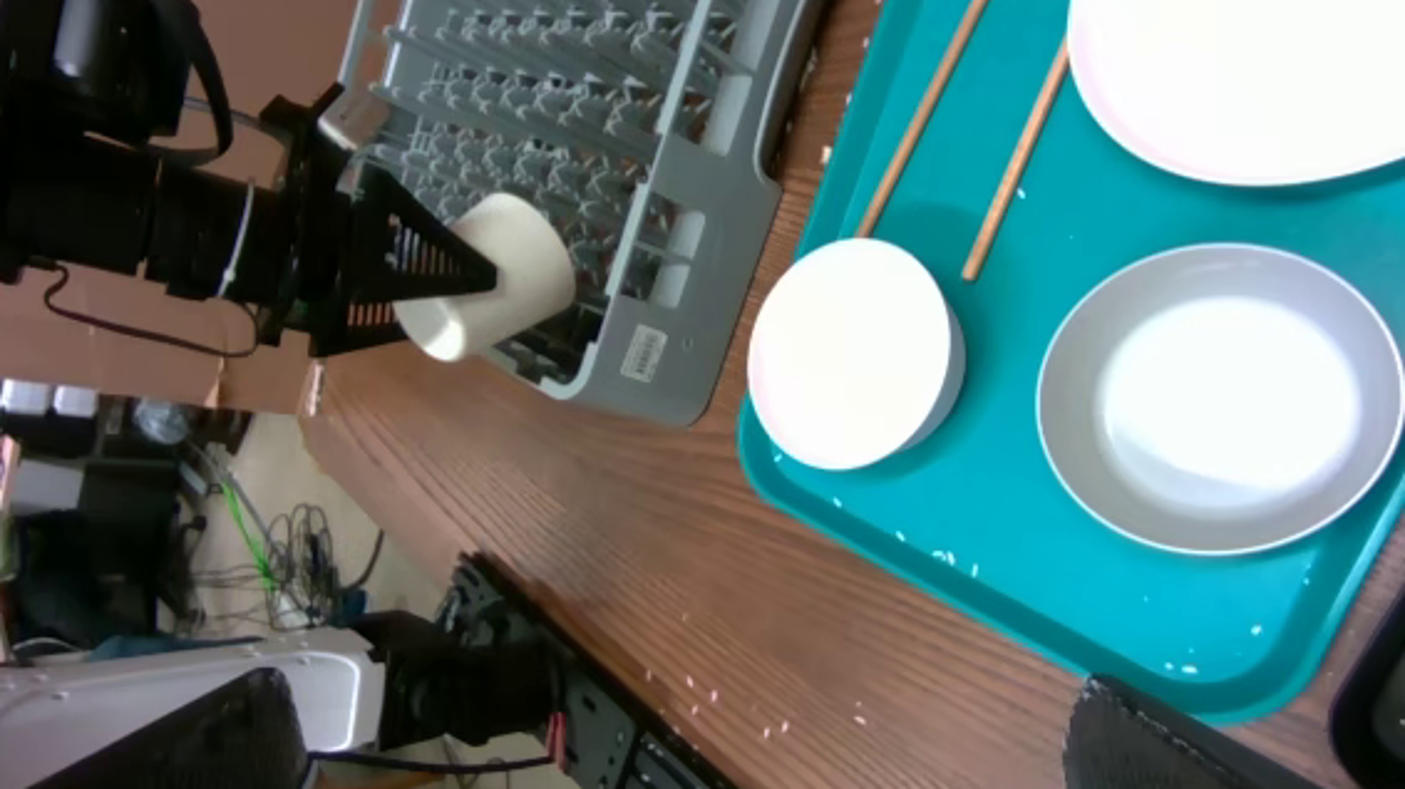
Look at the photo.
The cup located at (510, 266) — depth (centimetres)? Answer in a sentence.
From the viewpoint of this photo, the cup located at (510, 266) is 45.1 cm away.
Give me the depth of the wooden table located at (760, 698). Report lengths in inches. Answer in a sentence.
The distance from the camera to the wooden table located at (760, 698) is 19.2 in.
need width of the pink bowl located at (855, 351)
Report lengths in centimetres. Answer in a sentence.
A gripper closing on the pink bowl located at (855, 351) needs an opening of about 11.8 cm.
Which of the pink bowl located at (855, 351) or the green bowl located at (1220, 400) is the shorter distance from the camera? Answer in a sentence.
Between the pink bowl located at (855, 351) and the green bowl located at (1220, 400), the one that comes first in depth is the green bowl.
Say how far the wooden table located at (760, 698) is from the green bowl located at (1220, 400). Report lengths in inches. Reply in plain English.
Straight-line distance, the wooden table located at (760, 698) to the green bowl located at (1220, 400): 11.5 in.
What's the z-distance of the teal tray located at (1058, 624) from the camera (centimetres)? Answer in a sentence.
From where the picture was taken, the teal tray located at (1058, 624) is about 37.4 cm away.
